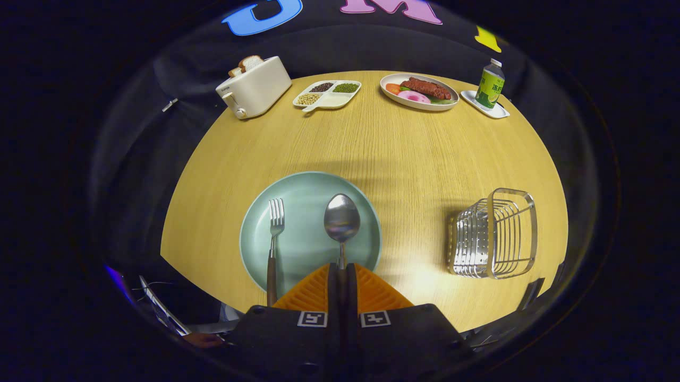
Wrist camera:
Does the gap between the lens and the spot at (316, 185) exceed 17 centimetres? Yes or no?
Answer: Yes.
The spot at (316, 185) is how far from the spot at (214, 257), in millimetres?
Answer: ~261 millimetres
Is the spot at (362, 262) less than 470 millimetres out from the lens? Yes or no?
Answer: Yes.
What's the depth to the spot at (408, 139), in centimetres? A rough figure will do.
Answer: Close to 28 centimetres.
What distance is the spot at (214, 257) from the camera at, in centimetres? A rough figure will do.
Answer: 25 centimetres.
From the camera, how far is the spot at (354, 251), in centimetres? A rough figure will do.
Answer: Its depth is about 21 centimetres.
